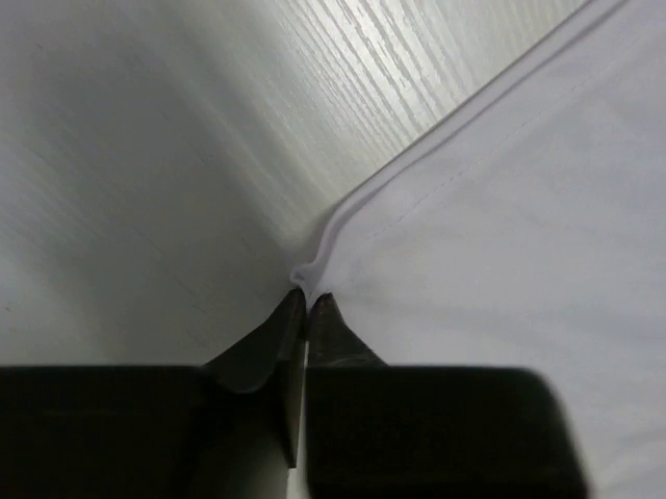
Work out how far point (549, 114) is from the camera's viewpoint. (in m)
0.132 meters
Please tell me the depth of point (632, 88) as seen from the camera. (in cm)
13.2 centimeters
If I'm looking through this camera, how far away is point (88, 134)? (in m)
0.113 meters
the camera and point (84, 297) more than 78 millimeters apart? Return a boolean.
true
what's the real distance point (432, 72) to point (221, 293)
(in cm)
9.9 centimeters
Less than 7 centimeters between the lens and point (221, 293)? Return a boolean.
false
